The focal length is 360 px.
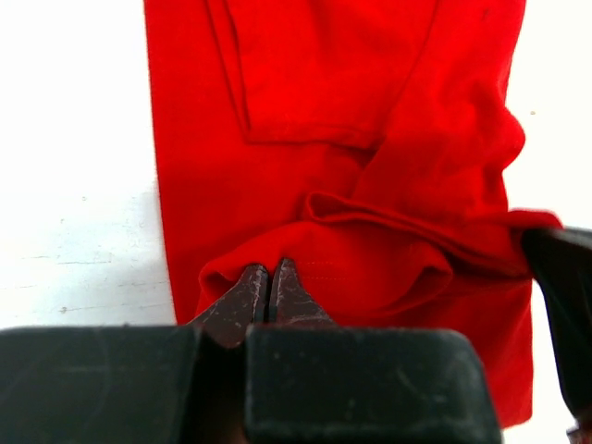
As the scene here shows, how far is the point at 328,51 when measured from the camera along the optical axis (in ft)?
0.61

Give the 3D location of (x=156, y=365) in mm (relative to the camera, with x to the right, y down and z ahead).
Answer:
(-12, 13, 33)

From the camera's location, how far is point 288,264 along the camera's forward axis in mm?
133

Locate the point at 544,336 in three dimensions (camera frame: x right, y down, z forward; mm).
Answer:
(176, 76, 247)

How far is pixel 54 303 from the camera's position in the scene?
17.0 cm

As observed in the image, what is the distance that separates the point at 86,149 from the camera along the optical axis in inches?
6.71

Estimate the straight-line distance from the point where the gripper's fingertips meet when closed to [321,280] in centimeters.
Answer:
2.2

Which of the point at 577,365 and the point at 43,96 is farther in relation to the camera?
the point at 43,96

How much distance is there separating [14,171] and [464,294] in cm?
21.9

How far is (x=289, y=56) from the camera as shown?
0.603ft

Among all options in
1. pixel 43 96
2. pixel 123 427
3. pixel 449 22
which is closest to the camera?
pixel 123 427

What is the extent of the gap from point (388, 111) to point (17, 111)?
0.18 meters

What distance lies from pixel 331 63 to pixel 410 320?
135 mm

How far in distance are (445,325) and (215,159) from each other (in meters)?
0.14

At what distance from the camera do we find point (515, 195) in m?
0.23

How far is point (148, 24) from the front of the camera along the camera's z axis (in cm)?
17.4

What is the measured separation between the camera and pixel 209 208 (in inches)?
7.13

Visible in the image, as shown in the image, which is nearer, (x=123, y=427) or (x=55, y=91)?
(x=123, y=427)

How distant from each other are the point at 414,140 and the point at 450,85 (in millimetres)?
42

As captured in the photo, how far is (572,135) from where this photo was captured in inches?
9.64

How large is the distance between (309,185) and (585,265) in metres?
0.12

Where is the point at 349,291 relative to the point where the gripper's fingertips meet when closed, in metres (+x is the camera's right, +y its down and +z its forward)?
(0.032, 0.012, 0.009)

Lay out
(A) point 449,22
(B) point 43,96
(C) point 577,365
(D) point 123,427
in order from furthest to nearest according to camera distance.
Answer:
(A) point 449,22 → (B) point 43,96 → (C) point 577,365 → (D) point 123,427

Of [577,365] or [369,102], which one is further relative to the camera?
[369,102]

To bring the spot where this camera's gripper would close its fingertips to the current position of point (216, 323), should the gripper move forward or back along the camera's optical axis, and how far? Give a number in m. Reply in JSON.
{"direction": "back", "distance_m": 0.068}

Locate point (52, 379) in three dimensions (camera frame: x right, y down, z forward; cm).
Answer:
(-2.1, 1.4, 3.2)

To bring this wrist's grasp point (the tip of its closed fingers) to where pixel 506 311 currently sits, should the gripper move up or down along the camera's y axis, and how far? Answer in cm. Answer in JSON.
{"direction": "down", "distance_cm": 2.6}
